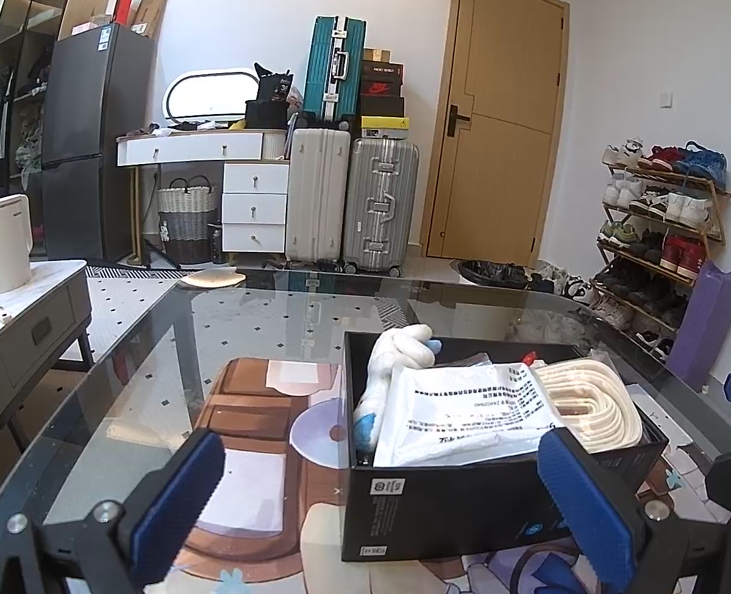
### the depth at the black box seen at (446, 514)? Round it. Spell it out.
Six inches

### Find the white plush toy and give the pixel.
(394, 352)

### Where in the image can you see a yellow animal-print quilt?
Not in the image

